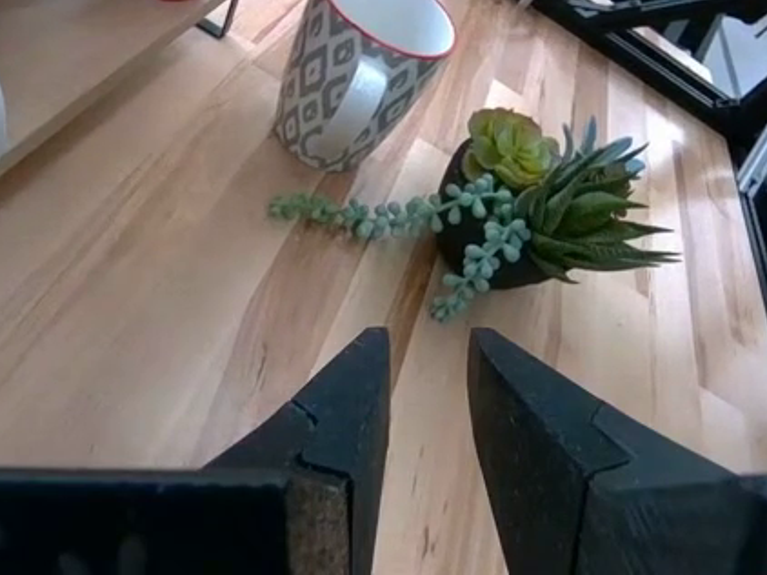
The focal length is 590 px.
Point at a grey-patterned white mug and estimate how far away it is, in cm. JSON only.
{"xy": [351, 59], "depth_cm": 29.8}
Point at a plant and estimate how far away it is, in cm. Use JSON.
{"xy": [513, 153], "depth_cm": 34.3}
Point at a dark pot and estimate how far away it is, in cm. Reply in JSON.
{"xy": [460, 235], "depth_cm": 34.2}
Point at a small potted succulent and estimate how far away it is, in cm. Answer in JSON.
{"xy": [529, 204], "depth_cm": 32.1}
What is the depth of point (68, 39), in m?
0.281
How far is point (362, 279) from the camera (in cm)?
34.0
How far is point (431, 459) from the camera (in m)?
0.295
